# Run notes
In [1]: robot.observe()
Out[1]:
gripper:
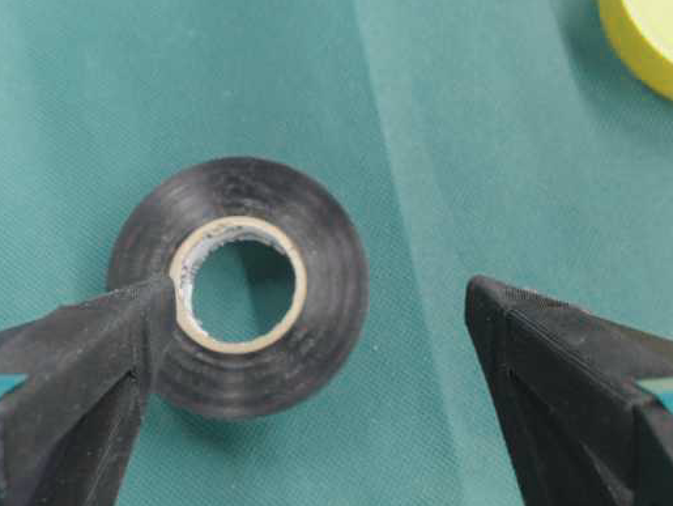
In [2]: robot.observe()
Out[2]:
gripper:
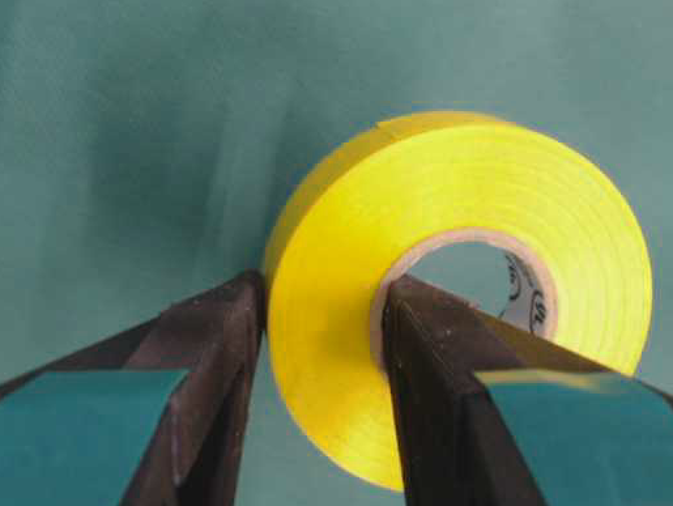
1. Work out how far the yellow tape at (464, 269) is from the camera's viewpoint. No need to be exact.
23 centimetres
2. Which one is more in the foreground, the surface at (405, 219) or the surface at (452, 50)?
the surface at (405, 219)
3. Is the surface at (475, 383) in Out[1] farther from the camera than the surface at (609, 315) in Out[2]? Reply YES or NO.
YES
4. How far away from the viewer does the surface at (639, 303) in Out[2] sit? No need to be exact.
15 centimetres
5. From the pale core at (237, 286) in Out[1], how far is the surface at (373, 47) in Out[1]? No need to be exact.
8 centimetres
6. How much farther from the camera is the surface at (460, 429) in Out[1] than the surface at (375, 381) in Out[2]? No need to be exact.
8 centimetres
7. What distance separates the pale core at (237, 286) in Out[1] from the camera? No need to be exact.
24 centimetres
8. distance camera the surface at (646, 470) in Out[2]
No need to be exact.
8 centimetres
